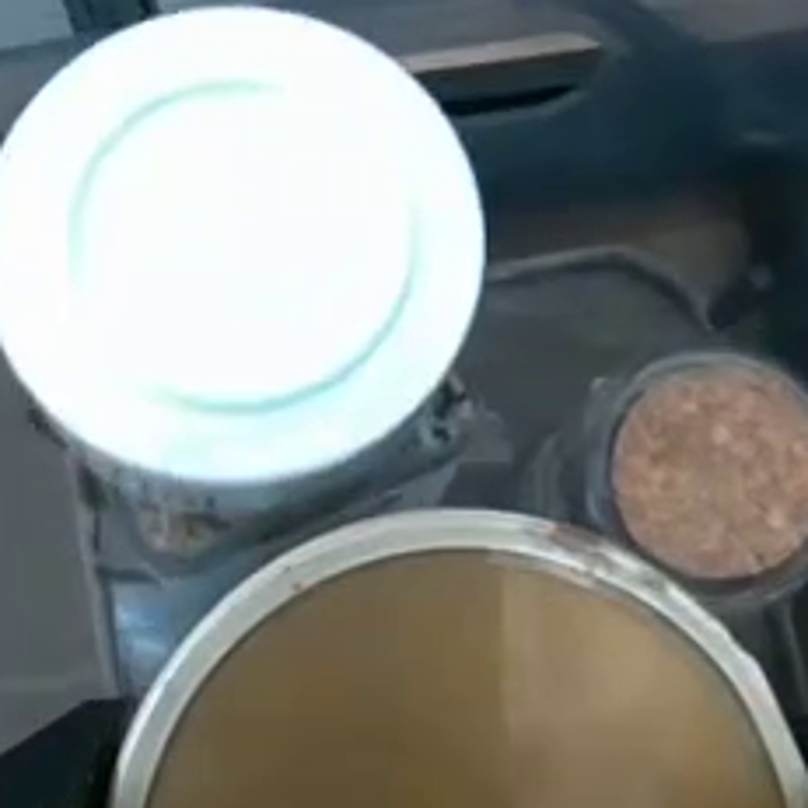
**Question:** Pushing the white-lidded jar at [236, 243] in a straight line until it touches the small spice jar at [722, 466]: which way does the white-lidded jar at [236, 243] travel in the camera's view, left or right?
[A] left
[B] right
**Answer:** [B] right

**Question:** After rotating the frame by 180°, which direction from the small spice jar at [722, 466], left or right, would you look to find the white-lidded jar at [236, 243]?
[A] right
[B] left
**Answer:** [A] right

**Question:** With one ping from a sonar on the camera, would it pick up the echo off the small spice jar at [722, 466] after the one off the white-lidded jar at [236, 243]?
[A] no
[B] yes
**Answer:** [B] yes

